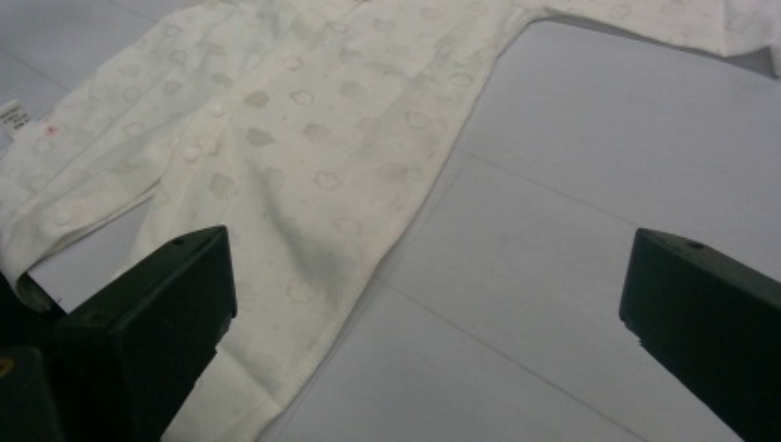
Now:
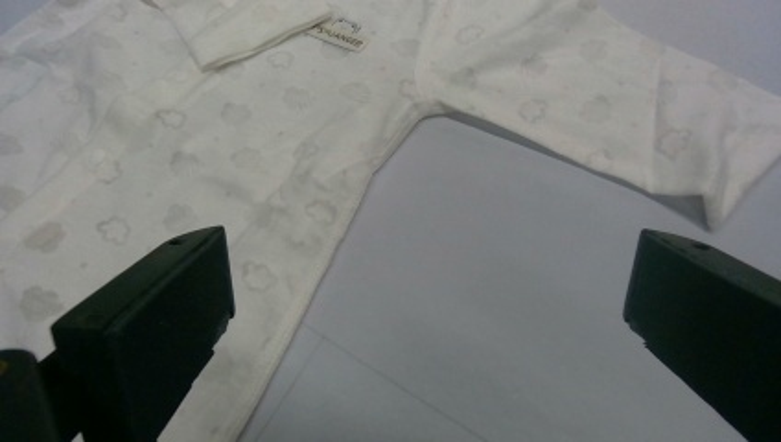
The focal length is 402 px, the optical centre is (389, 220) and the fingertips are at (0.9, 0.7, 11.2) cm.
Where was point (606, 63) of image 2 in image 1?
out of view
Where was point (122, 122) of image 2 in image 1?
[303, 28]
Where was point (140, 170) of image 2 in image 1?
[317, 61]
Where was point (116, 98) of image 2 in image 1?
[298, 14]
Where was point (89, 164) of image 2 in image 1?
[278, 59]
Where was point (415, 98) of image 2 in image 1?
[525, 6]
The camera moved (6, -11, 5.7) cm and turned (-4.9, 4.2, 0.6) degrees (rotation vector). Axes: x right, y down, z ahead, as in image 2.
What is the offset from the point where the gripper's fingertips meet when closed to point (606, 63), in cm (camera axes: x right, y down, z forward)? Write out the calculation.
Same point in image 1: out of view, so can't triangulate
Estimated depth: about 22.4 cm
Right of the camera = (x - centre x) * depth / focal length = (606 - 389) * 22.4 / 402 = 12.1 cm
Down from the camera = (y - centre y) * depth / focal length = (63 - 220) * 22.4 / 402 = -8.7 cm
Offset = (right, down, depth) - fingertips = (12.1, -8.7, 22.4) - (0.9, 0.7, 11.2) = (11.2, -9.4, 11.2) cm
Would closing now pinch that exact spot? no
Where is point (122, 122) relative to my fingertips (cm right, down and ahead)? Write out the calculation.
Same point in image 1: (303, 28)
Lens distortion: small
Corrected for the turn = (303, 28) rotated by (4.9, -4.2, -0.6) degrees = (264, -19)
Disparity in x = 264 - 122 = 142 px
Pixels from centre = 264 - 389 = -125 px
Depth = (focal length * move right - pixels from centre * move ahead) / disparity = (402 * 6 - (-125) * 5.7) / 142 = (2412 - (-712.5)) / 142 = 3124.5 / 142 = 22.0 cm
Right of the camera: about -14.8 cm
Down from the camera: about -5.4 cm
Offset = (right, down, depth) - fingertips = (-14.8, -5.4, 22.0) - (0.9, 0.7, 11.2) = (-15.7, -6.1, 10.8) cm
Would closing now pinch that exact spot? no
